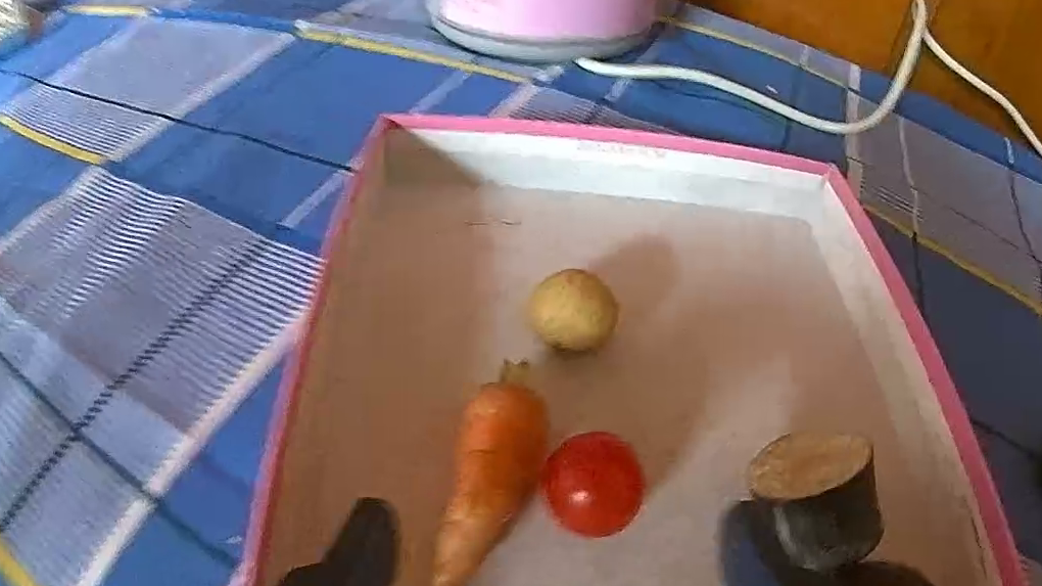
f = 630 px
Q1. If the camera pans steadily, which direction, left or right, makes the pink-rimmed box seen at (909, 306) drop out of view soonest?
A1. left

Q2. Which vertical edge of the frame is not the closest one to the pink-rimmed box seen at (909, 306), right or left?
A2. left

